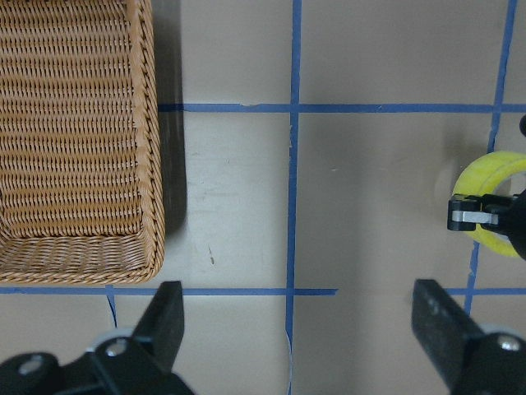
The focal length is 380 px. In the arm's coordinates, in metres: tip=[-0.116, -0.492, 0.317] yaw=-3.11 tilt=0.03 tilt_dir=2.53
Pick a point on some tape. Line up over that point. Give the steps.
Tape: at (481, 178)
Where the gripper would land: (279, 170)
Offset right in the image: about 0.214 m
Offset up in the image: about -0.004 m
Image right, in the arm's axes = (cos(yaw), sin(yaw)) = (cos(-3.11), sin(-3.11)) = (-1.000, -0.032)
Image up, in the arm's axes = (-sin(yaw), cos(yaw)) = (0.032, -1.000)
Move = offset right * image right + offset up * image up = 0.214 * (-1.000, -0.032) + (-0.004) * (0.032, -1.000) = (-0.214, -0.003) m
Goal = tip + move = (-0.116, -0.492) + (-0.214, -0.003) = (-0.330, -0.495) m
Length of the move = sqrt((-0.214)^2 + (-0.003)^2) = 0.214 m
Lined up already (within 0.02 m)? 0.214 >= 0.02, so no
